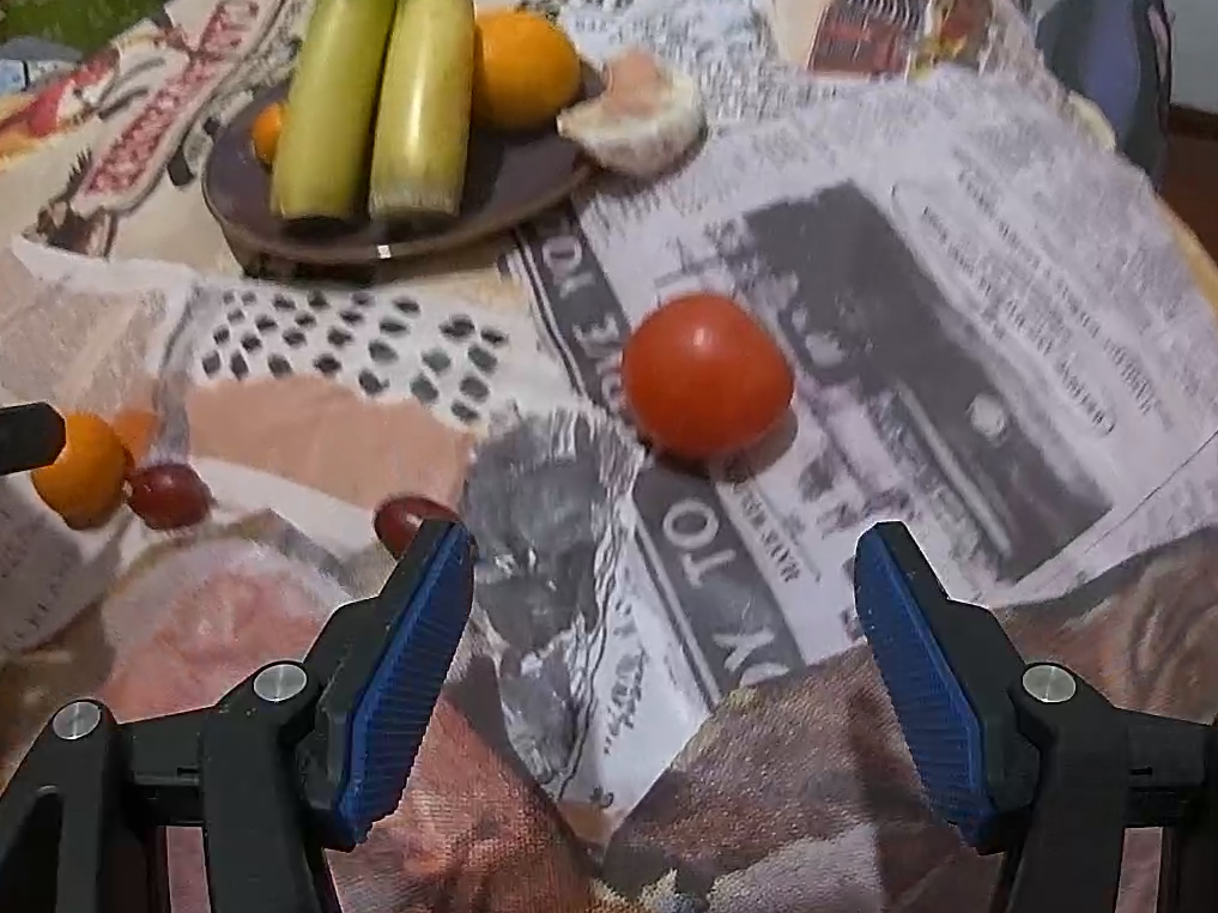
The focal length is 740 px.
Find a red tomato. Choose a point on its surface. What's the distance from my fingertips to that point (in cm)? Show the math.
Where the fingertips would meet: at (664, 561), depth ≈ 12.9 cm
Red tomato: at (708, 375), depth ≈ 20.1 cm
Forward = object depth - fingertip depth = 20.1 - 12.9 = 7.2 cm
Right of the fingertips ≈ 1.2 cm
Down from the fingertips ≈ -3.1 cm
Distance = sqrt(forward^2 + right^2 + down^2) = sqrt(7.2^2 + 1.2^2 + (-3.1)^2) = 7.9 cm
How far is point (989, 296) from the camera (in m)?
0.26
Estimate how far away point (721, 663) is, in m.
0.18
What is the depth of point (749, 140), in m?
0.32
